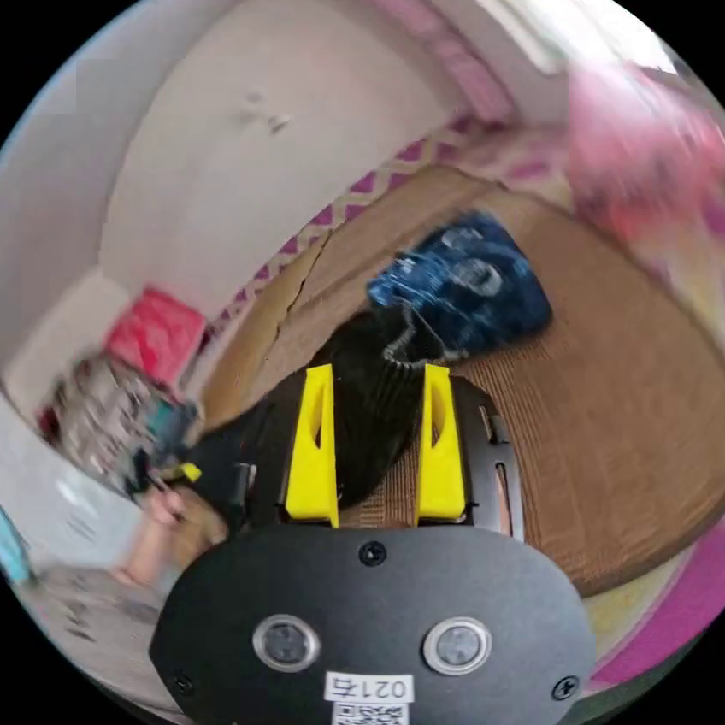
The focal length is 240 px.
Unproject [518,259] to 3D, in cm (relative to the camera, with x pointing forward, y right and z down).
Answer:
(34.0, 26.0, -17.7)

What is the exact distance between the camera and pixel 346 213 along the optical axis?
2168 mm

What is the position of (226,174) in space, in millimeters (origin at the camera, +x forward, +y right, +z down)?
(1939, -1470, -1994)

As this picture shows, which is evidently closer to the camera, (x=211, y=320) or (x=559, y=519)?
(x=559, y=519)

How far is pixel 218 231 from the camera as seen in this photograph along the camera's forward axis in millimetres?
2404

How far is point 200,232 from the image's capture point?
7.875 feet

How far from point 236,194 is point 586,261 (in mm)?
3018

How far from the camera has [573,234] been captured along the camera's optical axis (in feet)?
1.098

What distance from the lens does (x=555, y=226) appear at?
1.231ft

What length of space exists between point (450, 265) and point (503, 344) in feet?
0.615

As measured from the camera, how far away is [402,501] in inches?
12.08

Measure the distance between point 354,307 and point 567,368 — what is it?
57.1 centimetres

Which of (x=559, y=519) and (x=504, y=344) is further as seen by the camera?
(x=504, y=344)

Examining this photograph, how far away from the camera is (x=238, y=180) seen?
199.9 centimetres

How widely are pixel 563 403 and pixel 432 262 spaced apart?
1.211 ft

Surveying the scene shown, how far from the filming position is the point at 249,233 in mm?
2437

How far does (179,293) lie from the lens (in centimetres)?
304.2

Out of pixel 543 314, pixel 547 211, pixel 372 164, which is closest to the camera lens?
pixel 543 314

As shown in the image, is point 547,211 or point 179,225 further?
point 179,225

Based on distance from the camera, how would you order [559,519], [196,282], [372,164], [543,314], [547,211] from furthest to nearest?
1. [196,282]
2. [372,164]
3. [547,211]
4. [543,314]
5. [559,519]

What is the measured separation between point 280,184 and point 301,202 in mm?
296

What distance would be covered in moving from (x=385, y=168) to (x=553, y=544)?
259.4 centimetres

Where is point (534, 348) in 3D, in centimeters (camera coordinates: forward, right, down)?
(29.8, 24.6, -2.2)
